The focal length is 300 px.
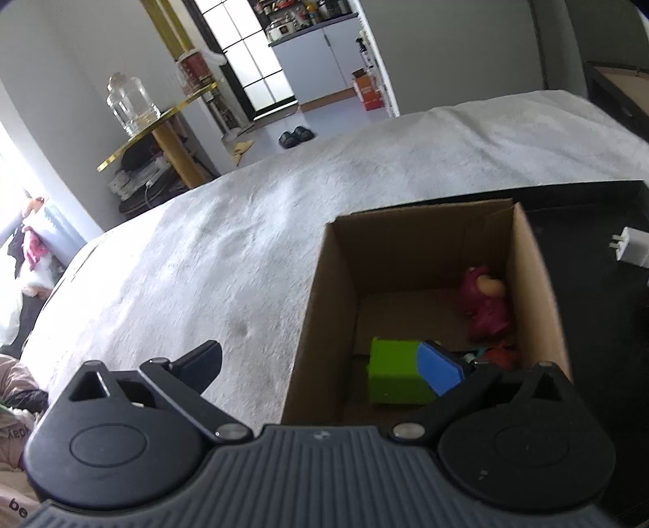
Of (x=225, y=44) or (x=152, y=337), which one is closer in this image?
(x=152, y=337)

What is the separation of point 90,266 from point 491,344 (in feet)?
3.652

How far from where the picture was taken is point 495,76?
3.846 feet

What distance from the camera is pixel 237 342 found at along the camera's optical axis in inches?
13.08

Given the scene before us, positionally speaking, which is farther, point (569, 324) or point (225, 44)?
point (225, 44)

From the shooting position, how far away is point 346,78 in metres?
2.340

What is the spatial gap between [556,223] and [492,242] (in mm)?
144

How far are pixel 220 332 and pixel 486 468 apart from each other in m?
0.350

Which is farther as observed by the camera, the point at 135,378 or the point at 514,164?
the point at 514,164

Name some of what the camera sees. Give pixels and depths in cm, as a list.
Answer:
- cardboard box (324, 292): 21.7 cm

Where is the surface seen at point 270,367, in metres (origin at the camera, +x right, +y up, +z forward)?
(-0.049, -0.099, 0.292)

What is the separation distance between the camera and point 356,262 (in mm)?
267

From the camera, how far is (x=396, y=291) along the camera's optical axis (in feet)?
0.935

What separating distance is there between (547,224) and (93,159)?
1.953m

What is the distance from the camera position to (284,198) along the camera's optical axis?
557 millimetres

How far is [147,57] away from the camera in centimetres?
128.9

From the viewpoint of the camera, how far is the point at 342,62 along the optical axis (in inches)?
87.33

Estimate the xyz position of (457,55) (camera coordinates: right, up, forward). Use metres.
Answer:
(0.708, 1.097, 1.135)
